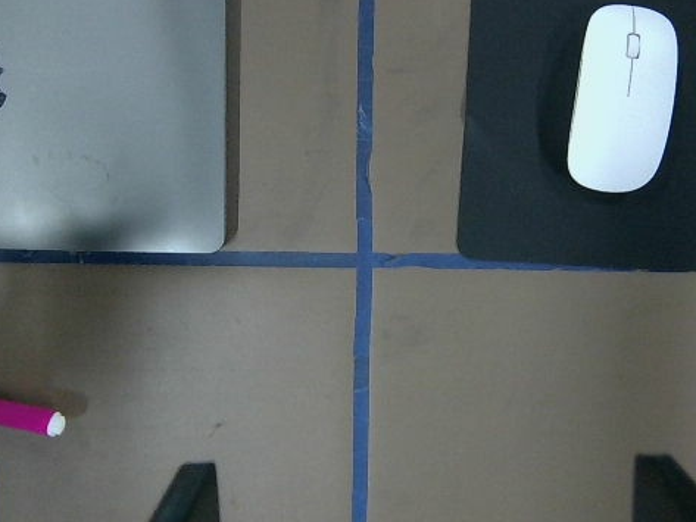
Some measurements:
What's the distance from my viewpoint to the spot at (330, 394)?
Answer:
18 inches
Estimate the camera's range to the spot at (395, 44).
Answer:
17 inches
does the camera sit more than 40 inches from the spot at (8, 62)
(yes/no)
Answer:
no
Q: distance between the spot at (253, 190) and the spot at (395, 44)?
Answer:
5 inches
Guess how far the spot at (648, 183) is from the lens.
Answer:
17 inches
